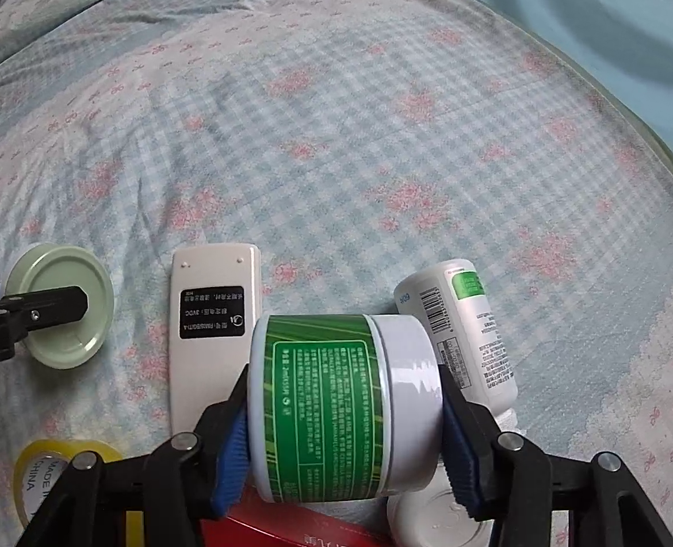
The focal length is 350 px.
1. I'd like the distance from the camera to the surface at 428,240. (Unit: millimeters)
228 mm
2. How far from the cream remote located at 210,333 is the surface at 286,493 (millimeters)?
114 mm
3. what is distance of the white lid located at 413,408 to the camera
(Unit: millimeters)
89 mm
4. Please tell me the depth of the surface at 297,203 as seen from the camera. (Unit: millimeters)
236 mm
5. Based on this photo, what's the distance between the white round cap located at 438,526 and the surface at 187,213 (millimeters)?
241 mm
